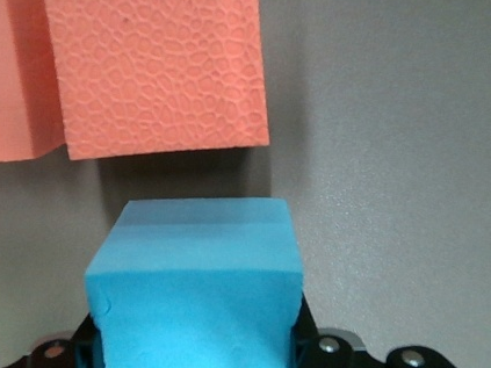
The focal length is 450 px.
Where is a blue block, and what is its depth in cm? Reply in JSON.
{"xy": [196, 280], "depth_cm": 11.8}
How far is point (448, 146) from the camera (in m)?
0.192
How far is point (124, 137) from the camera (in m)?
0.132
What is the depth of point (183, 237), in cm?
13.9
